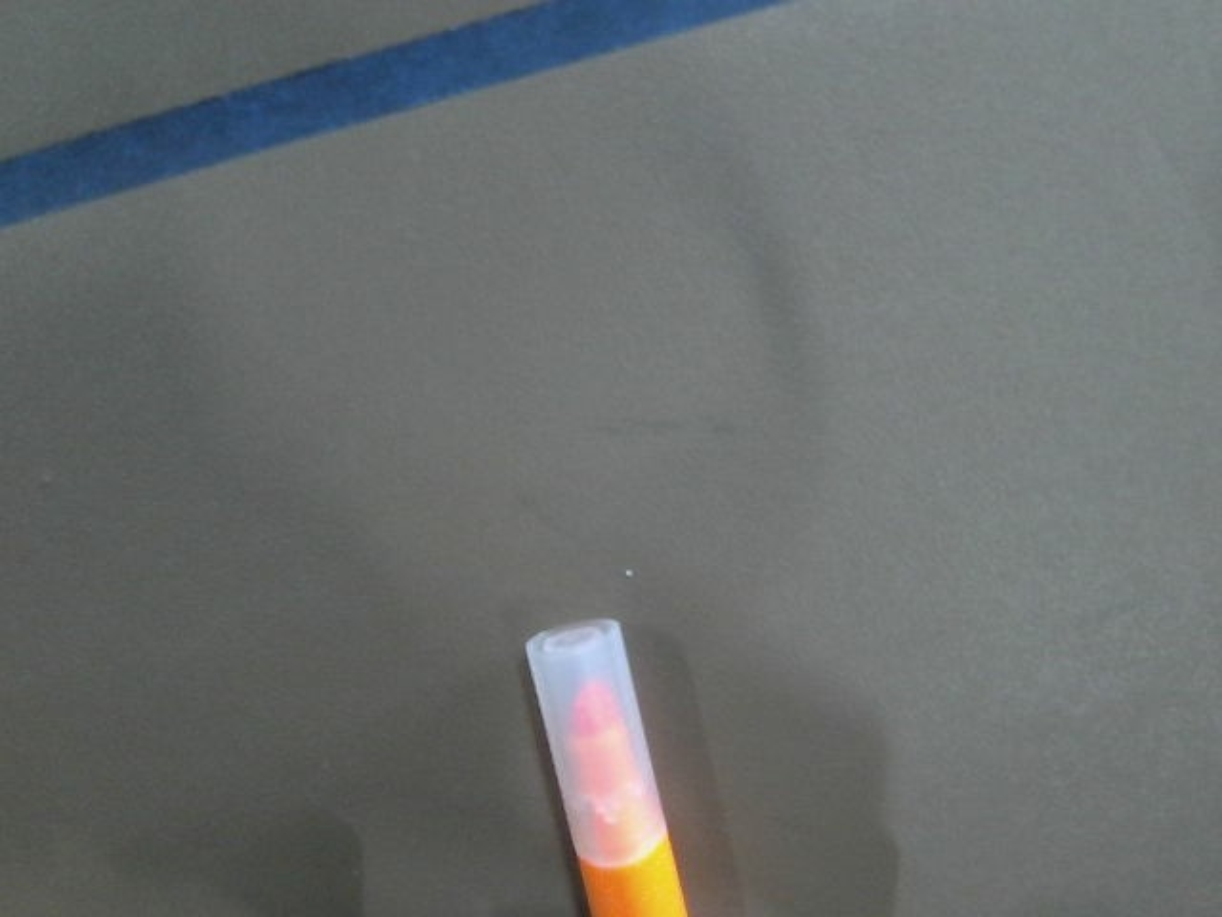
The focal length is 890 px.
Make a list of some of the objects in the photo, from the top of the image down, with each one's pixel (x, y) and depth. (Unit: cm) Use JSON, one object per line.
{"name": "blue tape strip", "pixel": [554, 33], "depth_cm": 14.0}
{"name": "orange highlighter pen", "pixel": [581, 673], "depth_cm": 14.2}

